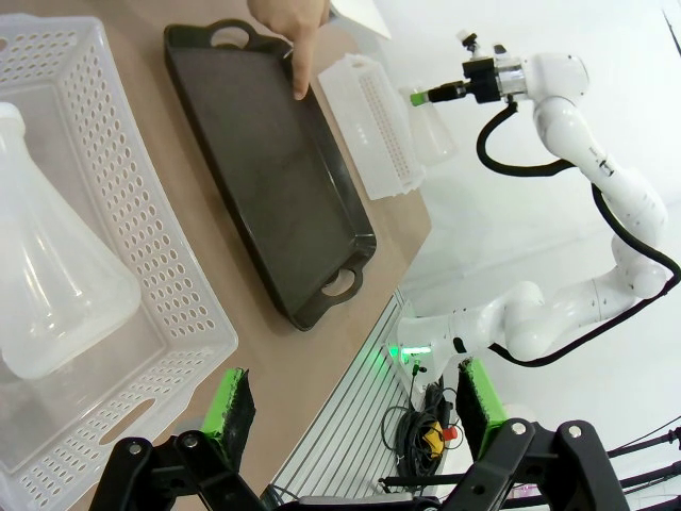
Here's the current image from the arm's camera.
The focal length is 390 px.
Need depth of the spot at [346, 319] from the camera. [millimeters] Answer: 564
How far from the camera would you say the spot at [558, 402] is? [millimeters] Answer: 1708
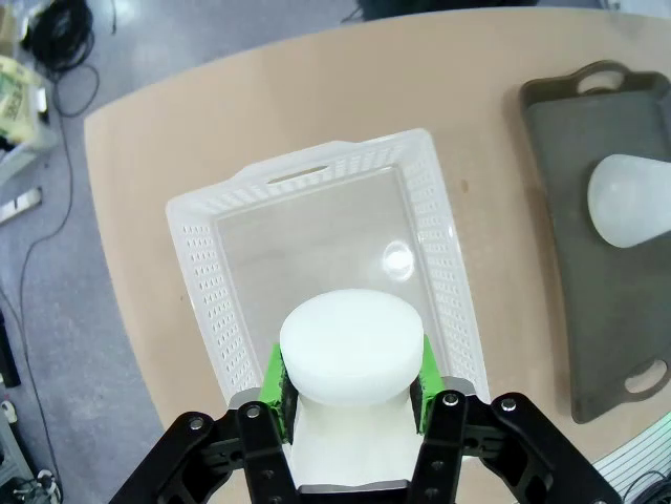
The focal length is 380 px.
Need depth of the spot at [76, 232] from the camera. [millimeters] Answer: 1200
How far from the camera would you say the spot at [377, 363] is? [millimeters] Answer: 117
